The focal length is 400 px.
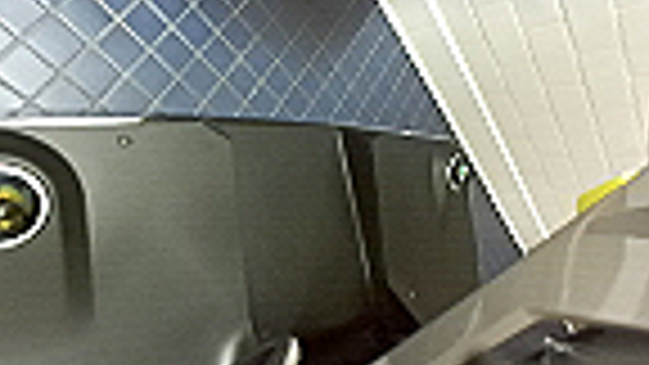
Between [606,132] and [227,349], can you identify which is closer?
[227,349]

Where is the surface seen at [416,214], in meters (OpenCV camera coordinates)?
(0.125, 0.043, 0.541)

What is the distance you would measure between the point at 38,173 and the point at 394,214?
1.207 ft

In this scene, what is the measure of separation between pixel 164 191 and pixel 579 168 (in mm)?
775

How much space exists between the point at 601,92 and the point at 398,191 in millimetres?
424

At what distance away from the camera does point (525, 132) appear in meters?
0.802

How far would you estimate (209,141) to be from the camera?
0.365 meters

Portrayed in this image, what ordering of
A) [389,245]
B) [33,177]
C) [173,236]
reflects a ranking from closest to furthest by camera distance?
[33,177], [173,236], [389,245]

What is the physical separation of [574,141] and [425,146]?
381 millimetres

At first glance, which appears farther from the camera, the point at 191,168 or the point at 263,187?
the point at 263,187

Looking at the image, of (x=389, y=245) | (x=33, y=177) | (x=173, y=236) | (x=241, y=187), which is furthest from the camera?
(x=389, y=245)

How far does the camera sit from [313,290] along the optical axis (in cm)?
45.3

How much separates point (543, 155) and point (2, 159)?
2.785 ft

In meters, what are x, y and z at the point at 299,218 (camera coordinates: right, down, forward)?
(-0.028, 0.041, 0.456)

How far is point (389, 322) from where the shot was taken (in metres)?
0.508

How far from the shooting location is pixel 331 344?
457 millimetres

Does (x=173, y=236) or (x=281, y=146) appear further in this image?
(x=281, y=146)

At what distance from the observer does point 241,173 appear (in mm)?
420

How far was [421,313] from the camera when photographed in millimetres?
529

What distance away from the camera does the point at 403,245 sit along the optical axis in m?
0.519

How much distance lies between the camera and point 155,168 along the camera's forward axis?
1.085 feet

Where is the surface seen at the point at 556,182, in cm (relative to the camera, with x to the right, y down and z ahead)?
(48.9, 0.0, 83.1)

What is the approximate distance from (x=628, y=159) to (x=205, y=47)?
75.1cm
